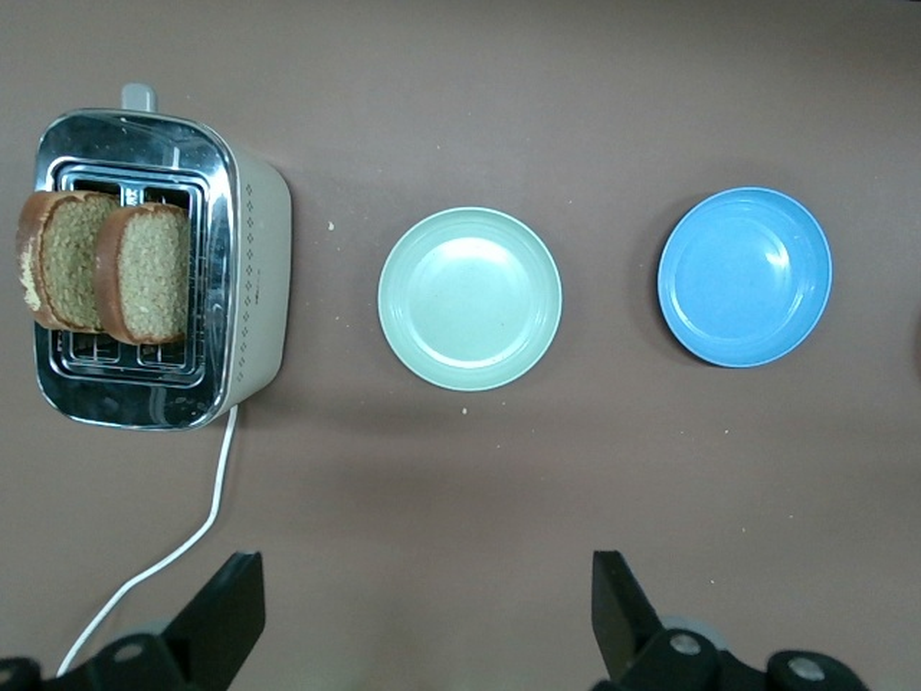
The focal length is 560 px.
Q: A card covers exactly one half of the image, right or left. Which half must it be if the toaster is hidden? Format: JSON
A: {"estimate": "left"}
Q: If the gripper is at the image centre, which way, left or right, must it move in the image to reach the toaster? Format: JSON
A: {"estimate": "left"}
